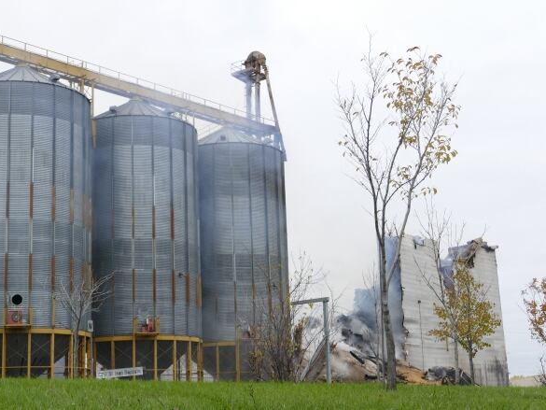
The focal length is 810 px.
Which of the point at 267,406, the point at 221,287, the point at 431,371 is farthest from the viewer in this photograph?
the point at 431,371

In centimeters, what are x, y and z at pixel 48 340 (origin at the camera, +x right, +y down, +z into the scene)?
(-1395, 840, 4972)

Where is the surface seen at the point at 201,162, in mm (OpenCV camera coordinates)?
(-5835, -3485, 65566)

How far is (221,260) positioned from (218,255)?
0.44 metres

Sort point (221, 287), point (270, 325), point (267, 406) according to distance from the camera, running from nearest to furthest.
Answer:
point (267, 406) < point (270, 325) < point (221, 287)

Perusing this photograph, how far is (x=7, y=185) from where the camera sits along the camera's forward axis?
49894 mm

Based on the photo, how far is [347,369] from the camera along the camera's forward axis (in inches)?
2618

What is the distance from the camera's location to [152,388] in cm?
1884

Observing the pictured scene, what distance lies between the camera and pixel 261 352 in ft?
152

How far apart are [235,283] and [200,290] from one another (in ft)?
11.2

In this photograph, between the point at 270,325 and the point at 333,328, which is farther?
the point at 333,328

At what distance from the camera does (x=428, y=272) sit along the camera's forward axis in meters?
77.6

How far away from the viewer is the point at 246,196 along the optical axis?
64.5 m

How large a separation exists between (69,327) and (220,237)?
16026 mm

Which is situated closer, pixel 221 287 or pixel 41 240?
pixel 41 240

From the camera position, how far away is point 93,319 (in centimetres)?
5662

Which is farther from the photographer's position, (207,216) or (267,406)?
(207,216)

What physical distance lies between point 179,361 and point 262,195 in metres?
15.7

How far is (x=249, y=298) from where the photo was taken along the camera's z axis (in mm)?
62510

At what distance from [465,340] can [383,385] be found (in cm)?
2450

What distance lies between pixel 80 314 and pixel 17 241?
8.22 m

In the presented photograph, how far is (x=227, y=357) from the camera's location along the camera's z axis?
205ft

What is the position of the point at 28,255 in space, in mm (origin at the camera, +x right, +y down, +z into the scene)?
(-15108, 3116, 49485)
